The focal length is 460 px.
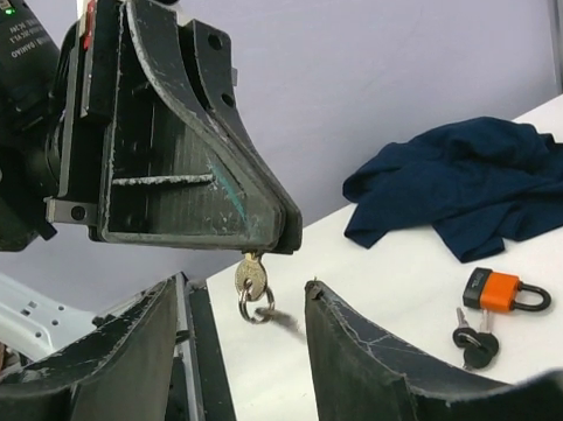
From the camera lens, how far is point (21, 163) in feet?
0.863

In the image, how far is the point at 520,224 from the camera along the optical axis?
53.4 cm

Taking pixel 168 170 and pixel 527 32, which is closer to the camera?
pixel 168 170

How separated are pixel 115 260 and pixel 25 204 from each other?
49.2 cm

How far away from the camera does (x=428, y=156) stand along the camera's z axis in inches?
26.56

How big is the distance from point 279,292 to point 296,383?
0.160 meters

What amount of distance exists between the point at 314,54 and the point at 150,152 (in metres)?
0.553

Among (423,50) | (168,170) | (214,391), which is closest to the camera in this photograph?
(168,170)

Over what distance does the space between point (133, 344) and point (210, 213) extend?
0.235ft

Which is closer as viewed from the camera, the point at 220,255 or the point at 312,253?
the point at 312,253

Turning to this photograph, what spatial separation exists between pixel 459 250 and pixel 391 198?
0.125m

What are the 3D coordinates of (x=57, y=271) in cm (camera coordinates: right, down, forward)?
(-37.2, 10.1, 72.6)

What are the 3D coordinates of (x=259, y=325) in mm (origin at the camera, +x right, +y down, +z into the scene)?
(-28, 149, 581)

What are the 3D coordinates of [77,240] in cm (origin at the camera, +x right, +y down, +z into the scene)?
(-33.1, 4.9, 71.4)

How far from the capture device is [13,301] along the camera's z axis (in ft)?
1.351

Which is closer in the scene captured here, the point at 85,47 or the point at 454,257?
the point at 85,47

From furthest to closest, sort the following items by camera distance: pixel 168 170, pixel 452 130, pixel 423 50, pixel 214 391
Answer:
pixel 423 50 → pixel 452 130 → pixel 214 391 → pixel 168 170

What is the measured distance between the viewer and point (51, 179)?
24.3 cm

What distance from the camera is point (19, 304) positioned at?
1.352ft

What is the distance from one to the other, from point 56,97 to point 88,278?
0.589 m

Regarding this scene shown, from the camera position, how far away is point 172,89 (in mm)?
168

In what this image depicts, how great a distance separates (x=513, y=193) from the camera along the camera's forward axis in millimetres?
564

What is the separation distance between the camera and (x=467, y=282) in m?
0.474
